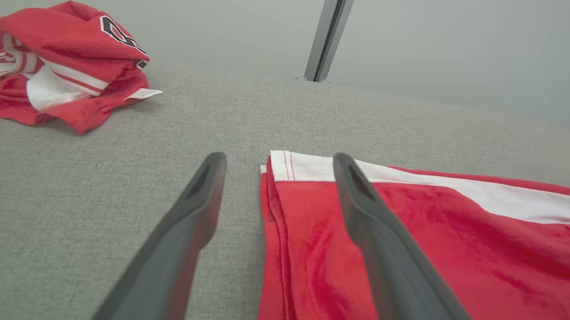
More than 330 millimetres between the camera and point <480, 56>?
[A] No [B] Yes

B

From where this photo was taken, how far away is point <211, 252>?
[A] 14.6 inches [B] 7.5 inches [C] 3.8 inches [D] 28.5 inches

B

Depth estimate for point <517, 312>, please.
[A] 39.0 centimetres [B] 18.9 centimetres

B

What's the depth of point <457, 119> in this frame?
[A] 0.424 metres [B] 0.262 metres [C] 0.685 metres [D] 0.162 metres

A

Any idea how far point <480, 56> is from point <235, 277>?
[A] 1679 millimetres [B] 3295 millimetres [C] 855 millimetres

C

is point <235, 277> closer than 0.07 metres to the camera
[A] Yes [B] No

B

